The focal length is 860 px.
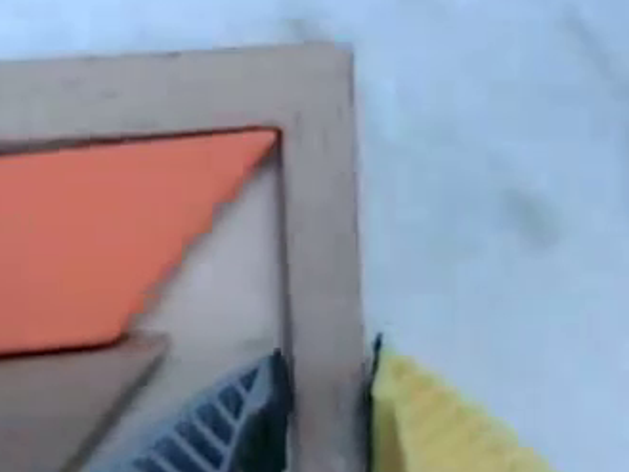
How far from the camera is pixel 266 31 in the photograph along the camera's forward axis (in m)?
0.127

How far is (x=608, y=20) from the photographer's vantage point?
126 mm

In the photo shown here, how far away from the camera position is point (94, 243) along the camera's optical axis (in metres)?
0.128

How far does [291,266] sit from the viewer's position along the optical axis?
0.129 metres

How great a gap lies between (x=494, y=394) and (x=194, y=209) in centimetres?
5.5

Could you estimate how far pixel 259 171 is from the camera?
13.3cm

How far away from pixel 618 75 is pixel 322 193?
47 millimetres

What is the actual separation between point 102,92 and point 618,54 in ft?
0.249

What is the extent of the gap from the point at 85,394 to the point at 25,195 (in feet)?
0.101

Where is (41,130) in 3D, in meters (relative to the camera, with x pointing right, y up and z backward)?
(-0.040, 0.015, -0.127)

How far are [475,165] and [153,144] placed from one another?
4.8cm

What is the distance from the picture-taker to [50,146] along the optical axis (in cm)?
12.9

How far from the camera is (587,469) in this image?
13.4 centimetres

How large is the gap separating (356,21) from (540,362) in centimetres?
5.9

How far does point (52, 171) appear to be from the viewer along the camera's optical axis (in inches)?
5.01

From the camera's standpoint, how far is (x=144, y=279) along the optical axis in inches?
5.08

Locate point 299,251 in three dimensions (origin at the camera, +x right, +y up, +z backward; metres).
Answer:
(-0.002, -0.002, -0.129)

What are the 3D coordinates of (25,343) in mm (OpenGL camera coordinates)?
(-43, -16, -130)
